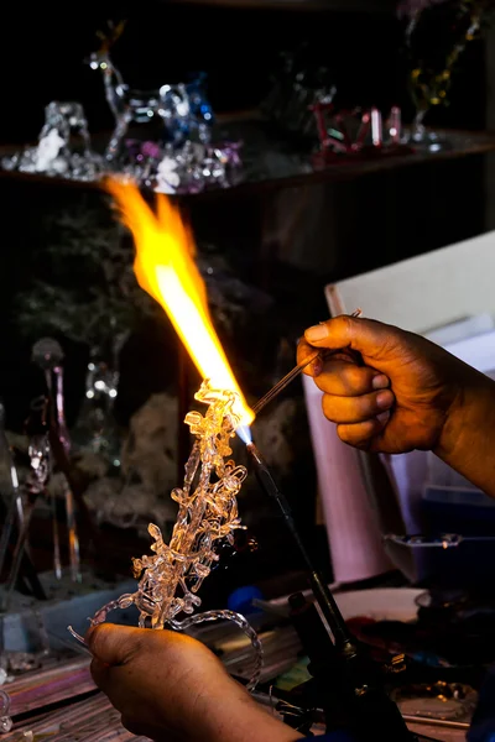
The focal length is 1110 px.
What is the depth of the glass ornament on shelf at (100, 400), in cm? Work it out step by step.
Edges: (118, 334), (109, 470)
True span ≈ 39.2 cm
Span in pixels = √((118 - 109)² + (470 - 334)²) = 136 px
Depth = focal length × true span / span in pixels = 1110 × 39.2 / 136 = 319.9 cm
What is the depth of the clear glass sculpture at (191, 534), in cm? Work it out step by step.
Edges: (232, 395), (139, 625)
True span ≈ 28.7 cm
Span in pixels = √((232 - 139)² + (625 - 395)²) = 248 px
Depth = focal length × true span / span in pixels = 1110 × 28.7 / 248 = 128.5 cm
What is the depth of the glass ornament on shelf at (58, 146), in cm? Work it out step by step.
Edges: (0, 158), (102, 157)
True span ≈ 27.3 cm
Span in pixels = √((102 - 0)² + (158 - 157)²) = 102 px
Depth = focal length × true span / span in pixels = 1110 × 27.3 / 102 = 297.1 cm
